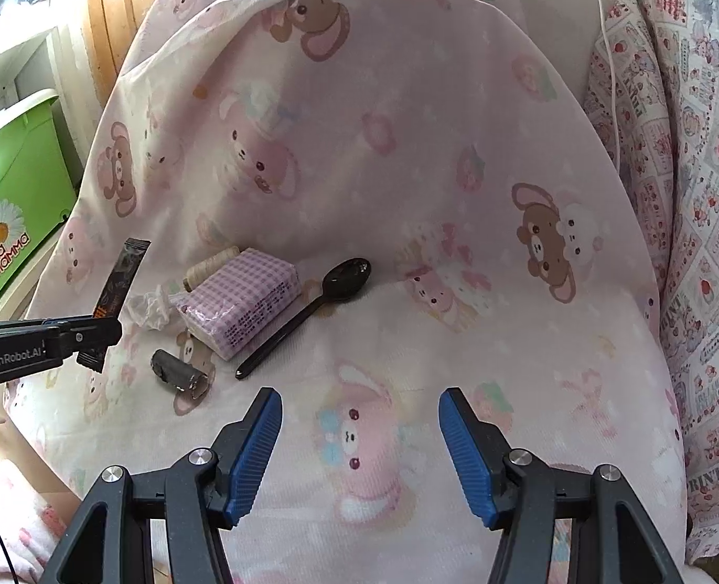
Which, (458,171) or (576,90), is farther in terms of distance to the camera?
(576,90)

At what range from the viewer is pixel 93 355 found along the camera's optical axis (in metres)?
0.147

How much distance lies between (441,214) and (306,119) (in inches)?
4.10

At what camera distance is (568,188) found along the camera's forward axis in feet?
0.591

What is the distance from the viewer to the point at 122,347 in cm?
20.5

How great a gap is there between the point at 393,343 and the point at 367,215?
8.5 centimetres

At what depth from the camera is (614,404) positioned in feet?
0.439

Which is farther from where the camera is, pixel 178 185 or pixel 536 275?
pixel 178 185

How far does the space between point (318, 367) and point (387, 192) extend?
115 millimetres

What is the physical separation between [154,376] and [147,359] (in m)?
0.020

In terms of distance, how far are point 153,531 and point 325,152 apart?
23.9 centimetres

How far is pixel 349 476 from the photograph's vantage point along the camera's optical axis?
131 mm

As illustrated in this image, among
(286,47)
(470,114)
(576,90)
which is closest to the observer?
(286,47)

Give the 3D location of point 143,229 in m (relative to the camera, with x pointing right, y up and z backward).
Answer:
(-0.211, 0.064, -0.260)

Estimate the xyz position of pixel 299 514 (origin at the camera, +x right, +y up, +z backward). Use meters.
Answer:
(-0.027, -0.100, -0.119)

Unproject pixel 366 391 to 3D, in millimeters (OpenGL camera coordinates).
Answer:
(4, -52, -164)

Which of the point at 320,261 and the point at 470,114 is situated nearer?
the point at 470,114

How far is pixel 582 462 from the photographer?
116mm

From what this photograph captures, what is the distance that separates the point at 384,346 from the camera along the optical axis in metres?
0.184

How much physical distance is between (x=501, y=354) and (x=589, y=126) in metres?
0.165

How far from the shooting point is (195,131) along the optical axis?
7.86 inches

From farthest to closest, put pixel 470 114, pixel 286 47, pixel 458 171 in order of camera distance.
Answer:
1. pixel 458 171
2. pixel 470 114
3. pixel 286 47

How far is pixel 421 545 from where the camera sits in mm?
103
